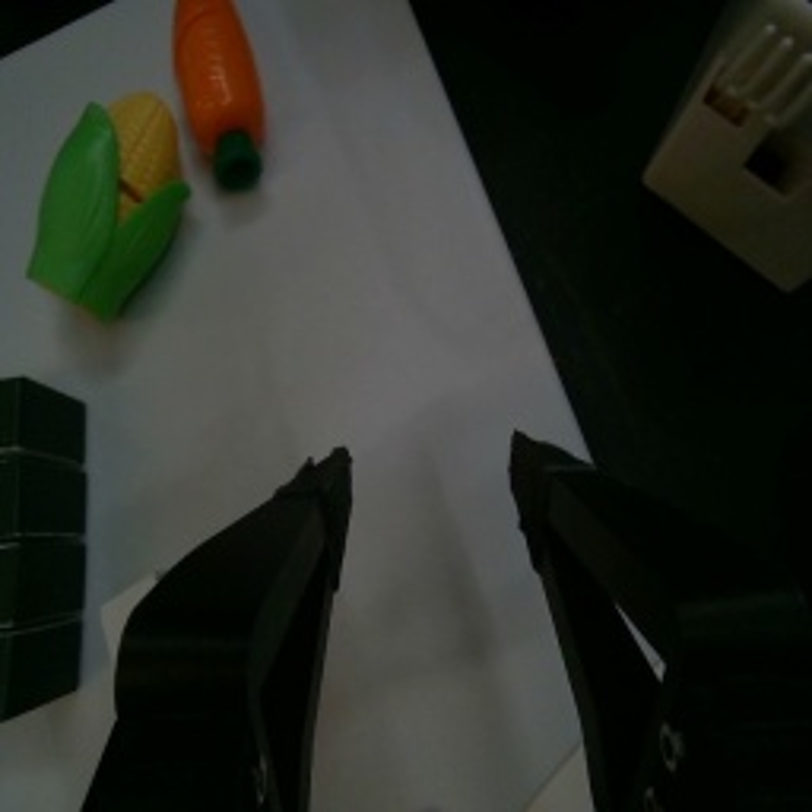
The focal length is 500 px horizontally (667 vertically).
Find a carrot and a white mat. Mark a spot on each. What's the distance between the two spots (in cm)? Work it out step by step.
Carrot: at (217, 71), depth ≈ 21.3 cm
White mat: at (321, 318), depth ≈ 22.3 cm
Offset in the image plane ≈ 9.1 cm
Depth offset = 22.3 - 21.3 = 1.0 cm
Total distance = sqrt(offset in the image plane^2 + depth offset^2) = sqrt(9.1^2 + 1.0^2) = 9.2 cm
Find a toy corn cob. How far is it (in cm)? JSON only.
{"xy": [96, 207], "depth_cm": 19.4}
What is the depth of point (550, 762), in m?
0.185
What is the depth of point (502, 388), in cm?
21.5
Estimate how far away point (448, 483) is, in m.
0.208
